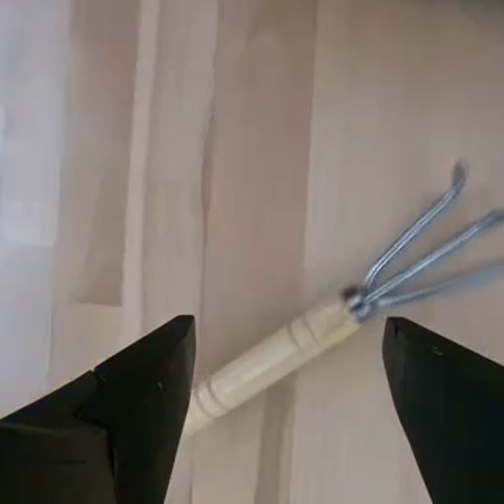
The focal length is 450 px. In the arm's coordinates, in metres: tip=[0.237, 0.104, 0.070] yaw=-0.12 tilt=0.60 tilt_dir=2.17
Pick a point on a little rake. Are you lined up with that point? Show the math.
Little rake: at (318, 331)
Spot straight below the gripper: (350, 320)
Gap right in the image ≈ -0.013 m
Gap up in the image ≈ -0.005 m
Image right, in the arm's axes = (cos(yaw), sin(yaw)) = (cos(-0.12), sin(-0.12)) = (0.993, -0.120)
Image up, in the arm's axes = (-sin(yaw), cos(yaw)) = (0.120, 0.993)
Move = gap right · image right + gap up · image up = -0.013 · (0.993, -0.120) + (-0.005) · (0.120, 0.993) = (-0.014, -0.003) m
Target = tip + move = (0.237, 0.104) + (-0.014, -0.003) = (0.223, 0.101) m
Distance to move = √((-0.014)² + (-0.003)²) = 0.014 m
Lined up (within 0.02 m)? 0.014 < 0.02, so yes
